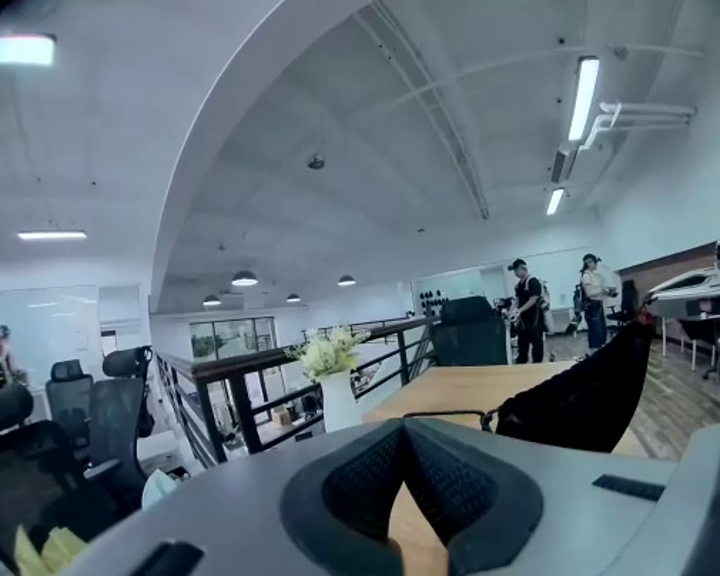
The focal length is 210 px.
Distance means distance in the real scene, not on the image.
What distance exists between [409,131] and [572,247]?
15.334 ft

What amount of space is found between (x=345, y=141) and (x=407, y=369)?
120.75 inches

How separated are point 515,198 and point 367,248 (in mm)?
4163

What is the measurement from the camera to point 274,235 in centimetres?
537.5

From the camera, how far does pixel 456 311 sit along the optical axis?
1295 mm

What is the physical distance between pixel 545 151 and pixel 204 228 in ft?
21.35

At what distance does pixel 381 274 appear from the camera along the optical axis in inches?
243.87

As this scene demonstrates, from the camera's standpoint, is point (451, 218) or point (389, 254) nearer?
point (451, 218)

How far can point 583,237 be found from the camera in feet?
11.69

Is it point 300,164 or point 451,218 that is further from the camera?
point 451,218

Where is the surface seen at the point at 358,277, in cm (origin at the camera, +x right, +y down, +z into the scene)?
(-4.6, -31.8, 640.0)

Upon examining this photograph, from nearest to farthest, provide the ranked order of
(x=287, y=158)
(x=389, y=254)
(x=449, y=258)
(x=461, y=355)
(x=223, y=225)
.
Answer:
(x=461, y=355)
(x=287, y=158)
(x=223, y=225)
(x=449, y=258)
(x=389, y=254)

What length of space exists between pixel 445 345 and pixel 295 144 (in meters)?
3.17

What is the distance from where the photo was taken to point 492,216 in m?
4.93

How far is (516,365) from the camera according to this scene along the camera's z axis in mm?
863

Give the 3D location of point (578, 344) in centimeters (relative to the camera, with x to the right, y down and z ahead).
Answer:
(419.5, 99.6, 280.0)

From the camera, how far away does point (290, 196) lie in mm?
3976

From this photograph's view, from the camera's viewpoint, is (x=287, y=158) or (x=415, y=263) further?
(x=415, y=263)

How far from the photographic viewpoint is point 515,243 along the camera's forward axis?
4.59 metres

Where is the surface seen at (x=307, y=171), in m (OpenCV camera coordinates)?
(-0.893, -1.898, 3.393)

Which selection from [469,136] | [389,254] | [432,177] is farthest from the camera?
[389,254]

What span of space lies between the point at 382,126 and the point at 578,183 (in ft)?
13.17

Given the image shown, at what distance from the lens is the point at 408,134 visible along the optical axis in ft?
8.93
